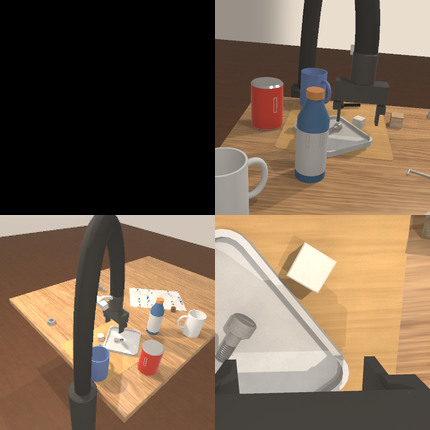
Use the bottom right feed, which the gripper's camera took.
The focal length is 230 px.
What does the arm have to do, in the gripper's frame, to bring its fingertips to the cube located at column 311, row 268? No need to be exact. 7 mm right / 65 mm up / 16 mm forward
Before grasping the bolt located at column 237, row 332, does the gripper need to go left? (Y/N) Y
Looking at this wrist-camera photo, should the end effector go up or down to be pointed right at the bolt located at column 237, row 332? up
